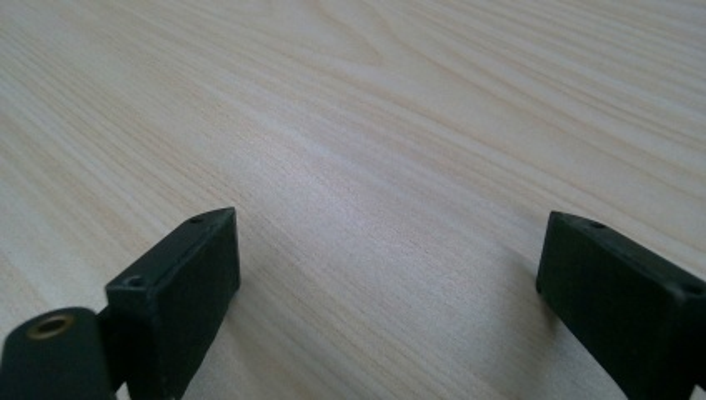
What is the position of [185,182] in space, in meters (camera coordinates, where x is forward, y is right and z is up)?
(0.117, -0.054, 0.006)

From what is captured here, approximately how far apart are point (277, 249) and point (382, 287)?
0.106ft

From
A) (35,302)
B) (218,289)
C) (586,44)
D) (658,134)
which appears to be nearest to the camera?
(218,289)

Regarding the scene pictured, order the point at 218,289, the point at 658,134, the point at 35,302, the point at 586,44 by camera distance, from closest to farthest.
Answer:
the point at 218,289, the point at 35,302, the point at 658,134, the point at 586,44

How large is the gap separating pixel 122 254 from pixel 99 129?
52 millimetres

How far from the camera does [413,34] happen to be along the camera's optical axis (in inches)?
6.03

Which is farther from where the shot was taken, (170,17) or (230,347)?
(170,17)

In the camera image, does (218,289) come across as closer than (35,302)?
Yes

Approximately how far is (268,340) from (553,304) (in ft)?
0.241

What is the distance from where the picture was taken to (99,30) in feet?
0.503

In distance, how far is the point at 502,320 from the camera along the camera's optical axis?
97 mm

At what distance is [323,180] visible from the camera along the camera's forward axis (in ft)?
0.387

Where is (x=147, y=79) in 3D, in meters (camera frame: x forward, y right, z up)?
(0.139, -0.079, 0.047)

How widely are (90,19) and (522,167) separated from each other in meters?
0.188

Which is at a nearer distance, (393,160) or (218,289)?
(218,289)

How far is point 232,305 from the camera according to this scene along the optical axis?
3.88 inches

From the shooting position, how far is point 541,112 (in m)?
0.133

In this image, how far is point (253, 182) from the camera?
11.7 centimetres

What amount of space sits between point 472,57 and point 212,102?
0.103 meters

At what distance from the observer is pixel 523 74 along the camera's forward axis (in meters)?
0.142

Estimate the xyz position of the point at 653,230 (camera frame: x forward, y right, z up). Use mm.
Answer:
(110, 92, -9)

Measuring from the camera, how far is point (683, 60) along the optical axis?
14.5 centimetres

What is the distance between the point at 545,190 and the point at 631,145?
0.128 feet
